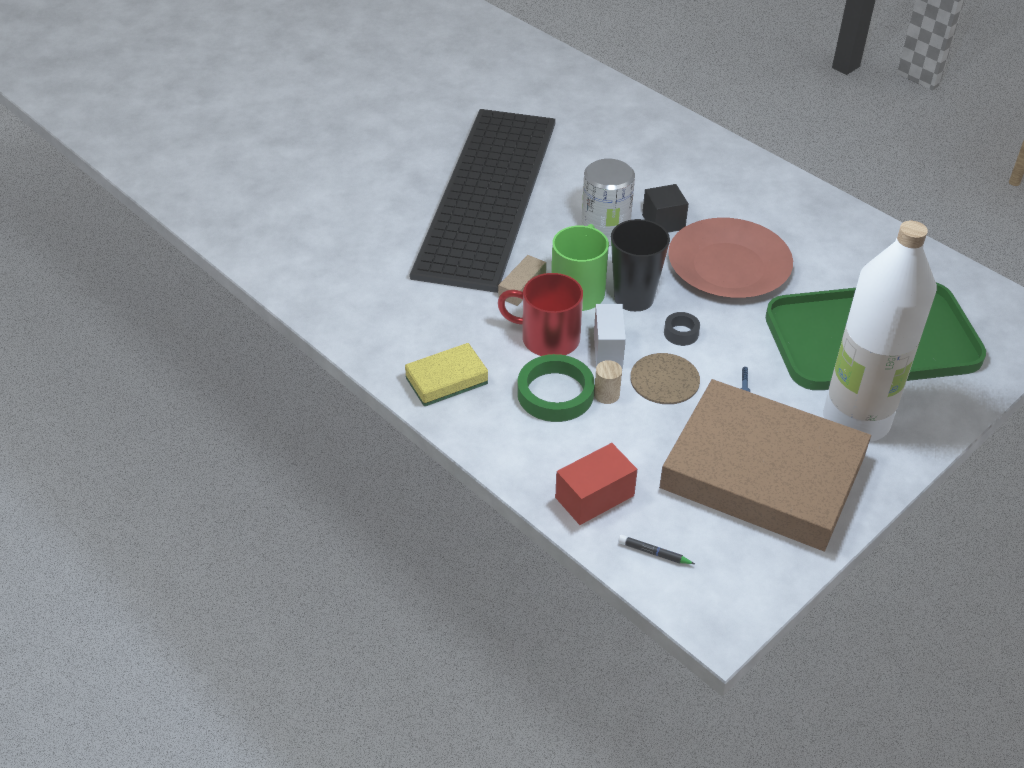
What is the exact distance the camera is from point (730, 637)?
1388mm

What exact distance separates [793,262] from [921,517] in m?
0.794

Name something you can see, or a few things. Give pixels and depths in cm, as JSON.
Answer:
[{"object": "block", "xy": [609, 333], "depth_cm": 165.0}]

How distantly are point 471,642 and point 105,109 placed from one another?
1.107 metres

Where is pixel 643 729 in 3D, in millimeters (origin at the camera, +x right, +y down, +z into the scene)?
(219, 575, 2075)

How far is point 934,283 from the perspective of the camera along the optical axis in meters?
1.442

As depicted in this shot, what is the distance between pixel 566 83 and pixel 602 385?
0.765m

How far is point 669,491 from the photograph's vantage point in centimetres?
153.2

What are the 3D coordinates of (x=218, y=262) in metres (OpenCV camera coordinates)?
(-0.431, -0.178, 1.830)

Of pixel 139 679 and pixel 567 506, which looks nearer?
pixel 567 506

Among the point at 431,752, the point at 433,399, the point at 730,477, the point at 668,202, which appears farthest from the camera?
the point at 431,752

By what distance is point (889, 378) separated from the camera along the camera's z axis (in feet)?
4.953

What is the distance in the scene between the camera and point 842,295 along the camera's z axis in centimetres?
177.4

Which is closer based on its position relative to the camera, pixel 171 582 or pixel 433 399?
pixel 433 399

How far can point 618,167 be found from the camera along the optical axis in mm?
1815

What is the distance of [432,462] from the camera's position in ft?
8.133

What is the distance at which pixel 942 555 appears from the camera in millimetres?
2328

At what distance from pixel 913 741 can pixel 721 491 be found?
33.36 inches
